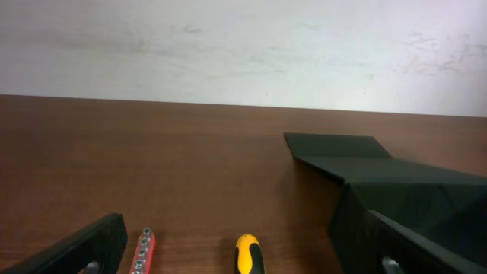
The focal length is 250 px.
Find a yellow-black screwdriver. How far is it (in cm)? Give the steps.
Position in the image: (249, 259)
Endpoints: (235, 254), (261, 254)
Size in the image = 261 - 235 = 26 px
True size: about 2.6 cm
Depth = focal length * true size / size in the image = 250 * 2.6 / 26 = 25.0 cm
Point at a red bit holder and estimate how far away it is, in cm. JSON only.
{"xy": [146, 244], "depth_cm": 25.4}
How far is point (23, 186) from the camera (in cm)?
32.8
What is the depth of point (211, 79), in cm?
59.8
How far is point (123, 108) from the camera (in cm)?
55.9
